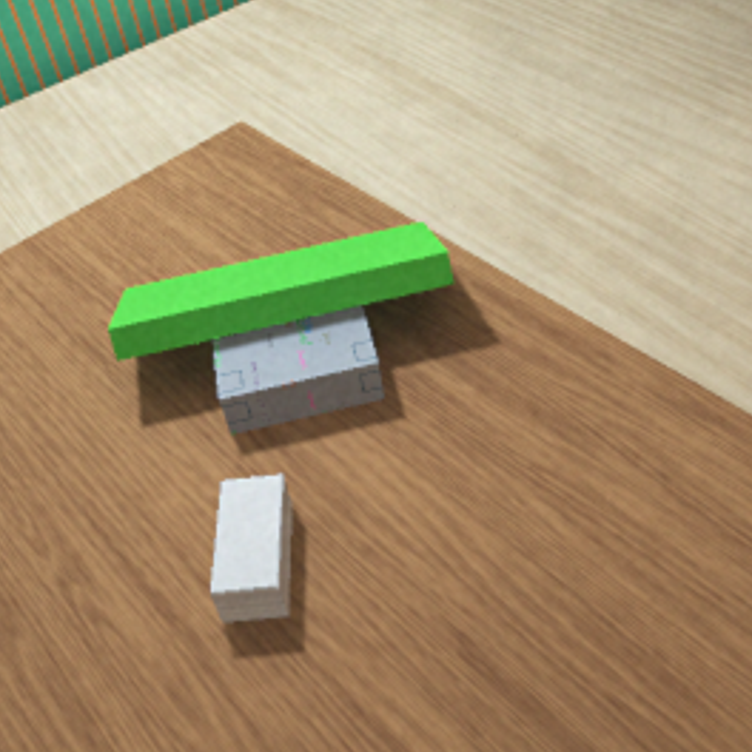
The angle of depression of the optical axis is 46°.
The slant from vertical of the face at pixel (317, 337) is 90°.
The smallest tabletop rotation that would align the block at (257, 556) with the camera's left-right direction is 88°.
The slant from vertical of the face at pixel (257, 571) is 90°.
